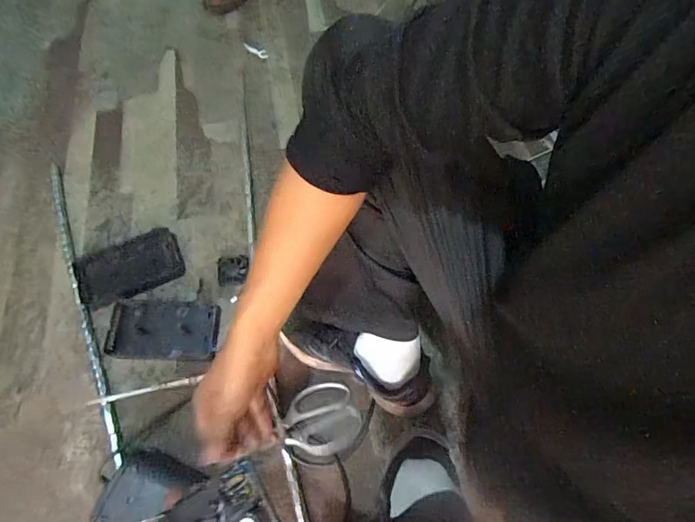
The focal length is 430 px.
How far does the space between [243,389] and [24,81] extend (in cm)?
92.4

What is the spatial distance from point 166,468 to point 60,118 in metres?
0.757

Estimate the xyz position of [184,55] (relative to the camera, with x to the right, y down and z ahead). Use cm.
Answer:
(-37.5, -47.5, 98.9)

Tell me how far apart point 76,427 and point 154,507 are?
18.8cm

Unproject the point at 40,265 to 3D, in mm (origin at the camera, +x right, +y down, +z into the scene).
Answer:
(-529, 8, 739)

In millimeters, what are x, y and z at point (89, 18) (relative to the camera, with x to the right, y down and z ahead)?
(-598, -562, 995)

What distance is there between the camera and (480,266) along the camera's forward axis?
0.444 m

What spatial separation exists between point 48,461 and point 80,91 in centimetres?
74.8

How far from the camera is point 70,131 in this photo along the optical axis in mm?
897

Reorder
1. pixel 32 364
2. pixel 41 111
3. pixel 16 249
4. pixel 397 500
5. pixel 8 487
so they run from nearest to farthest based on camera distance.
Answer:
1. pixel 397 500
2. pixel 8 487
3. pixel 32 364
4. pixel 16 249
5. pixel 41 111

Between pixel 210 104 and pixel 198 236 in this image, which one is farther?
pixel 210 104

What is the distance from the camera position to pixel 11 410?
0.645 metres

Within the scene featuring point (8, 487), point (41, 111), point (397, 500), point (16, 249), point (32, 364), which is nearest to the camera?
point (397, 500)

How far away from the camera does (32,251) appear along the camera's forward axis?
2.447ft

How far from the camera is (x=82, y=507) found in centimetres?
58.9

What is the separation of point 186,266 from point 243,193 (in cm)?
16.9

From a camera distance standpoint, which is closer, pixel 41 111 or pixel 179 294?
pixel 179 294

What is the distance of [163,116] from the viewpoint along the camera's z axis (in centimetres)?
89.4

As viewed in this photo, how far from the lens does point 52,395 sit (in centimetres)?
65.4

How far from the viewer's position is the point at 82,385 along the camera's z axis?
655 mm

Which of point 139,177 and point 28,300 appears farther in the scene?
point 139,177

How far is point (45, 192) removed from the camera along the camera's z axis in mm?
813

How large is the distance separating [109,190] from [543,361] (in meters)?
0.790
